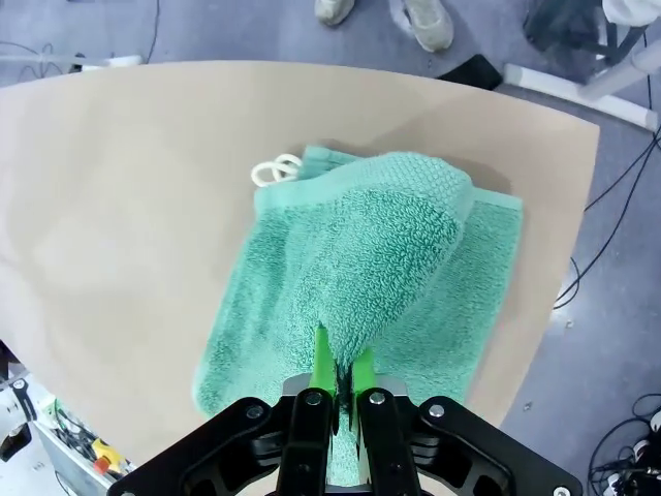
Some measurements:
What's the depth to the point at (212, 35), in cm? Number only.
121.5

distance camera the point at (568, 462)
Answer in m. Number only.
1.111

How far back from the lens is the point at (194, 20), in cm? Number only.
122.5

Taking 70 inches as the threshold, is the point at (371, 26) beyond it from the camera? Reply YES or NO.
NO

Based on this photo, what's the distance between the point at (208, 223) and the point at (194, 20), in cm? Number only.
136.5

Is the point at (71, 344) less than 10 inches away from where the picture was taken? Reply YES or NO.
NO

